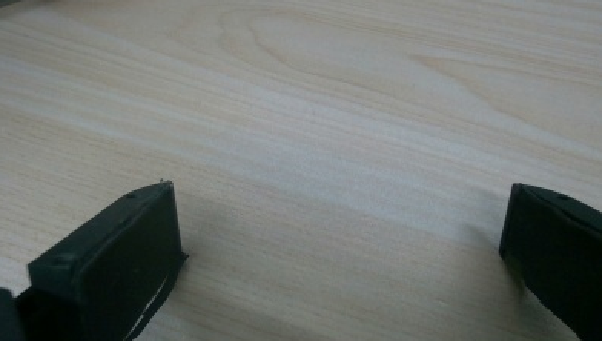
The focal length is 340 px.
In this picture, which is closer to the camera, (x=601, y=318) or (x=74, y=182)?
(x=601, y=318)

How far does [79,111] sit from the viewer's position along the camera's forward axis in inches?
4.86

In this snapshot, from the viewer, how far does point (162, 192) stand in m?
0.075

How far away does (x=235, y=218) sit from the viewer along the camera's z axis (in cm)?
10.2

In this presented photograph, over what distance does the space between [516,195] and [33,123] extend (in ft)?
0.510

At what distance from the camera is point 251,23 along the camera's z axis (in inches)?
5.61

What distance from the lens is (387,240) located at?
98 mm

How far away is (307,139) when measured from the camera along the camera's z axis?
11.5 cm

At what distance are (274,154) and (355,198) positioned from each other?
1.21 inches

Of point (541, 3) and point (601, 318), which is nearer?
point (601, 318)

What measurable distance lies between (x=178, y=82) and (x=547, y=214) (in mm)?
123

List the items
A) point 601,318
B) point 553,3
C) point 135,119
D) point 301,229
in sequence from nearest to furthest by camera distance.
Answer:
point 601,318 < point 301,229 < point 135,119 < point 553,3

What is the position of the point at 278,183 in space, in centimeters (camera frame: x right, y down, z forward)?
(-0.7, 0.4, 10.7)

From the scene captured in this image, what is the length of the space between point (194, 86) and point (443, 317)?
113 mm

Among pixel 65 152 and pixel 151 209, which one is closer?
pixel 151 209

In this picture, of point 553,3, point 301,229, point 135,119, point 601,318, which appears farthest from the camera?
point 553,3

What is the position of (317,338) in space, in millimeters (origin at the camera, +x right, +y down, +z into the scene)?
(4, 44, 86)

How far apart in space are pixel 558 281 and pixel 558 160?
0.190 ft

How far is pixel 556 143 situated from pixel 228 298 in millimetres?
118

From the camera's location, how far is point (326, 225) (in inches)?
3.96

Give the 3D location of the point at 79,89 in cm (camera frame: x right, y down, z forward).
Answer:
(-8.4, -3.1, 12.8)

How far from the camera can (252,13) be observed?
14.6 cm

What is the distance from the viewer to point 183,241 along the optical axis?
0.327 ft
